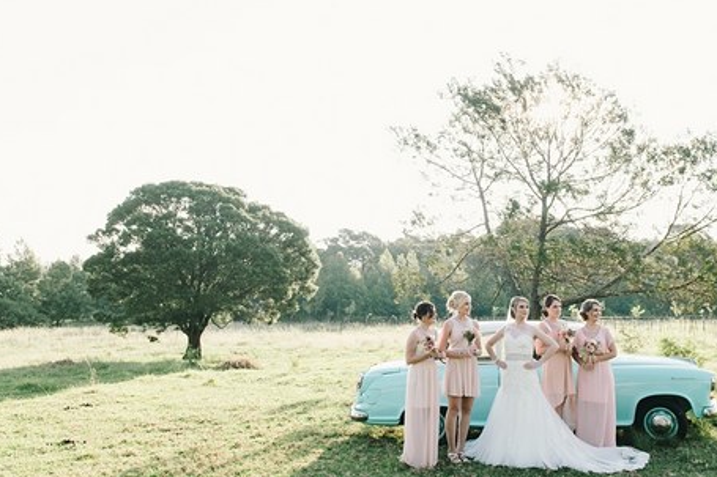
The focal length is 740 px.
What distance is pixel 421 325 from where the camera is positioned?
365 inches

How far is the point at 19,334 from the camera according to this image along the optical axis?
38.8 m

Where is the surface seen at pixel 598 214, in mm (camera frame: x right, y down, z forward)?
(5303, -521, 16050)

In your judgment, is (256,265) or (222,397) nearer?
(222,397)

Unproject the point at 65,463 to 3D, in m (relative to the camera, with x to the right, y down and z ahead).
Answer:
(-3.99, 3.07, 10.47)

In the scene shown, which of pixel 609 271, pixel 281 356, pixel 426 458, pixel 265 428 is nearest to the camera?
pixel 426 458

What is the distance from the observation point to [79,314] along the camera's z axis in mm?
56324

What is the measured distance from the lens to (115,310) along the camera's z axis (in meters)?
30.1

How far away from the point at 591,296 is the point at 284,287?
12.8 meters

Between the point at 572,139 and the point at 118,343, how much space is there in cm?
2384

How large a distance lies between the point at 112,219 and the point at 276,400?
534 inches

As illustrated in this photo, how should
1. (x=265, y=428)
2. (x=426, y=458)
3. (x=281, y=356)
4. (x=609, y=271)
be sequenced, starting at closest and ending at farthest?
(x=426, y=458) → (x=265, y=428) → (x=609, y=271) → (x=281, y=356)

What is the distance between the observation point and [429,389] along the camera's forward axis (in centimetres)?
927

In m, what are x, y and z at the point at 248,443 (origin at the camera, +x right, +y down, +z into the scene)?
(-1.63, 3.05, 11.25)

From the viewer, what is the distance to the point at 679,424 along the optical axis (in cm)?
1033

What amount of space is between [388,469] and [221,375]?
464 inches

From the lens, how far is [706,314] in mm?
48896

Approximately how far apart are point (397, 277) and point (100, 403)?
23.8 ft

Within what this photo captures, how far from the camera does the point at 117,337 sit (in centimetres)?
3678

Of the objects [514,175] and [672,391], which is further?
[514,175]

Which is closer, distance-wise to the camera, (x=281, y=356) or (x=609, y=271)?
(x=609, y=271)

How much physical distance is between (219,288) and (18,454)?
1509 centimetres

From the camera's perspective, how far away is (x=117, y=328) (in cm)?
2643
